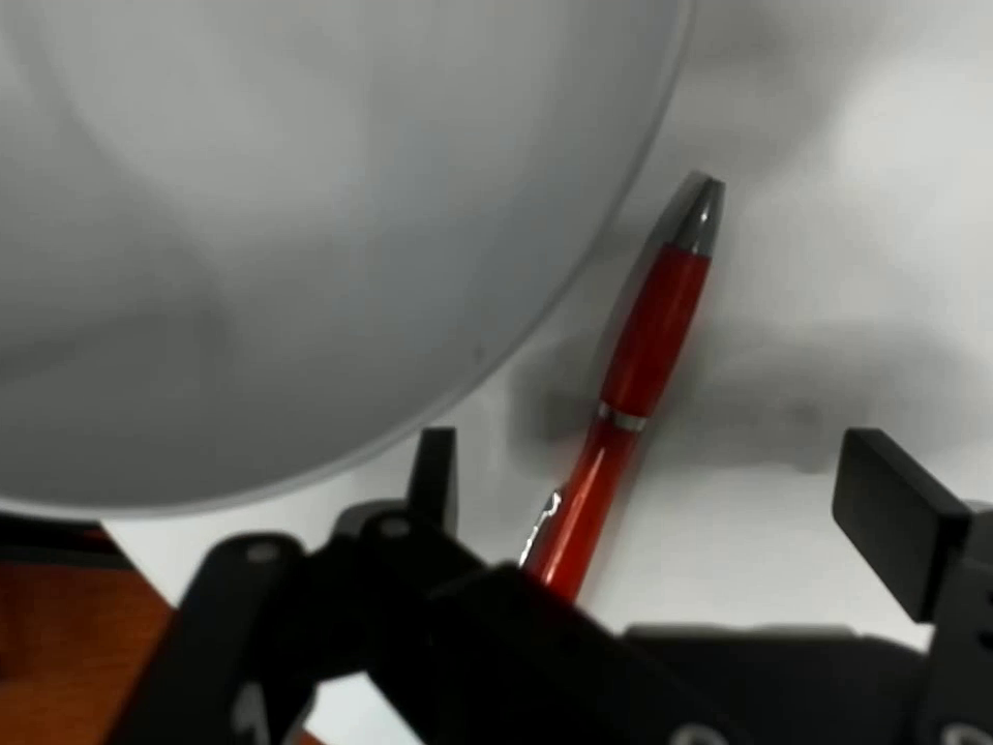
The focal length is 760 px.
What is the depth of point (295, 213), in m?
0.158
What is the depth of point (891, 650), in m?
0.093
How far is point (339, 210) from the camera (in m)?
0.156
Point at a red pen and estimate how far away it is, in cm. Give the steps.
Position in the image: (652, 340)
Edges: (605, 375), (660, 398)
Apparent span = √((660 - 605)² + (398 - 375)²) = 60 px
Real span ≈ 1.3 cm
Distance from the camera = focal length · real span / apparent span = 760 · 1.3 / 60 = 16.5 cm
